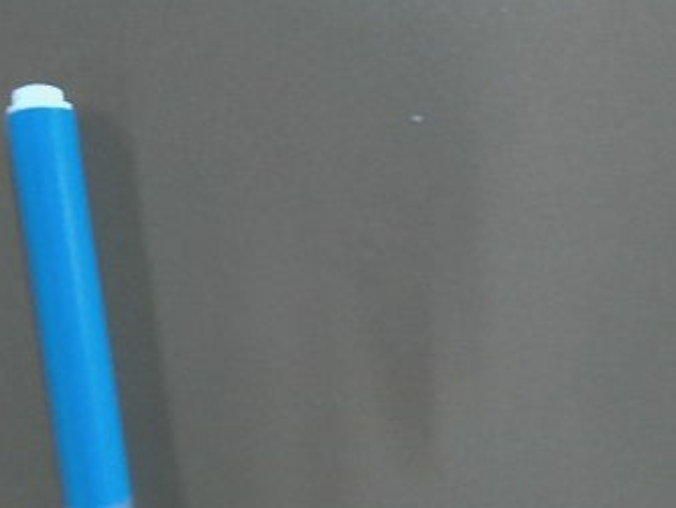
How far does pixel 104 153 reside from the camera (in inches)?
8.23

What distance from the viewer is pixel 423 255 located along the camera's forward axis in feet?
0.706

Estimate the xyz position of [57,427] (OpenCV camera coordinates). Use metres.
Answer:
(-0.062, 0.039, 0.205)

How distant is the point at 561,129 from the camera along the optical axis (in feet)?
0.709

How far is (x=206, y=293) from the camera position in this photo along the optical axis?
0.693 ft

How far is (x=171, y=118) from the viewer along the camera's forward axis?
8.28 inches

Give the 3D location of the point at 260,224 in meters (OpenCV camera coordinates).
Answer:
(-0.018, -0.007, 0.212)

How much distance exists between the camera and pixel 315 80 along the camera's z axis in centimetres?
21.2

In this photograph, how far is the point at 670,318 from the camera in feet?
0.715

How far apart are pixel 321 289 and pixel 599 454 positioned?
7.5cm

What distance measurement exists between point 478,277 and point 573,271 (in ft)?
0.071

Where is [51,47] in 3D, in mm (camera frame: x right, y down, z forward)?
(-64, -46, 208)

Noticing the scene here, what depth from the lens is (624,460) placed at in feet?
0.722

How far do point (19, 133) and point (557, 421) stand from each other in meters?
0.138

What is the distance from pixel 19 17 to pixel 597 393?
0.157 m

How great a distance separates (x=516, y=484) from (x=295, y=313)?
0.216 feet

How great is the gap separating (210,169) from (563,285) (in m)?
0.085

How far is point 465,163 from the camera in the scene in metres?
0.215
